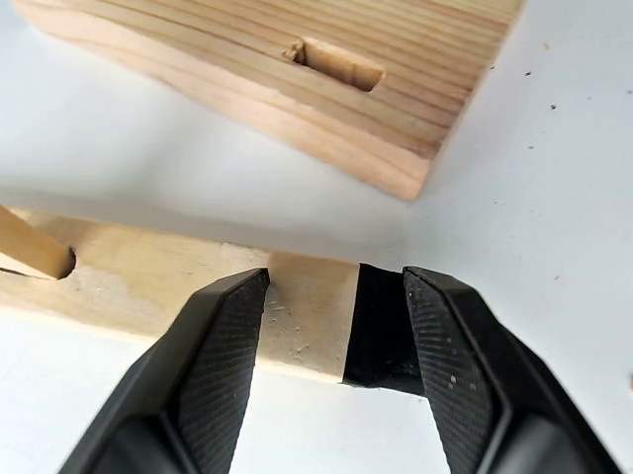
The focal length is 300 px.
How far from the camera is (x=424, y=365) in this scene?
82 mm

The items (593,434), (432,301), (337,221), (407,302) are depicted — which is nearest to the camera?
(593,434)

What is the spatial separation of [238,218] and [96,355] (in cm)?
7.3

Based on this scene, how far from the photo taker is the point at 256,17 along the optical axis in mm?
133

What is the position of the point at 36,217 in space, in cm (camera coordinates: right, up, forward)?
(-11.2, 1.5, 11.6)

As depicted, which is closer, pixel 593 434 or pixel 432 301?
pixel 593 434

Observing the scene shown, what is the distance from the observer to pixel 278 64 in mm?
123

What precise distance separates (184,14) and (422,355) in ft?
0.564

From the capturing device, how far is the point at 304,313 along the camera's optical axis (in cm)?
9.8

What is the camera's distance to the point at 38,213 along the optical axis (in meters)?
0.117

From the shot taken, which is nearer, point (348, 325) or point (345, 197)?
point (348, 325)

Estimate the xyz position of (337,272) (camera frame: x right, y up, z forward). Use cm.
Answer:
(0.4, -0.5, 10.3)

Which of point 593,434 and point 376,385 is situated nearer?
point 593,434

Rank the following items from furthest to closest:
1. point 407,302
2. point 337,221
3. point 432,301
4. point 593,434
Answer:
point 337,221 > point 407,302 > point 432,301 > point 593,434

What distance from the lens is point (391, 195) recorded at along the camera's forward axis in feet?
0.426

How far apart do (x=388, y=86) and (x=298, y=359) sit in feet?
0.347

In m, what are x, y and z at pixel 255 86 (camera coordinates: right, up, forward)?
(-0.029, 0.069, 0.122)

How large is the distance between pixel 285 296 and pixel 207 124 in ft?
0.330

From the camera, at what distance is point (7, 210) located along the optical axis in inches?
3.50

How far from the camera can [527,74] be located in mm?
149

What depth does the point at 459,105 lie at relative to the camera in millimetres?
111

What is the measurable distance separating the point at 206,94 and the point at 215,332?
12.8 centimetres

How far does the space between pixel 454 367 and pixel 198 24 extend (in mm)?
167
